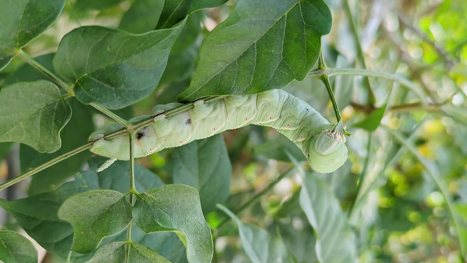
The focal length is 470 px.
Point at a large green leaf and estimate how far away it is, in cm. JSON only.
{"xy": [113, 63], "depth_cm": 15.2}
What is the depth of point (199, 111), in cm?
18.4
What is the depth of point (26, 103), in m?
0.157
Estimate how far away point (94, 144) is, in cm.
17.5
